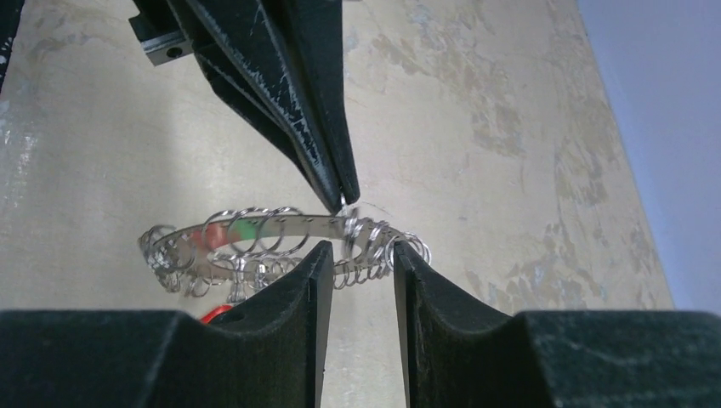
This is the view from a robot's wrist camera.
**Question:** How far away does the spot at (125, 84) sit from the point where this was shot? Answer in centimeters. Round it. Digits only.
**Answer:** 28

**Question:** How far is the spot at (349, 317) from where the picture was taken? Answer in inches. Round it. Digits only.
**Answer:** 12

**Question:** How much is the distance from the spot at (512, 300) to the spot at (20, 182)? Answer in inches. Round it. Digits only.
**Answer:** 16

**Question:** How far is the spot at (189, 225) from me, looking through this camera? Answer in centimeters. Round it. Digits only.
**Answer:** 26

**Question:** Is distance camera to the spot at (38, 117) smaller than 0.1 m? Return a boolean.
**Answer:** False

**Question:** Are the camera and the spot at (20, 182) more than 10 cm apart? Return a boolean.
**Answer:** True

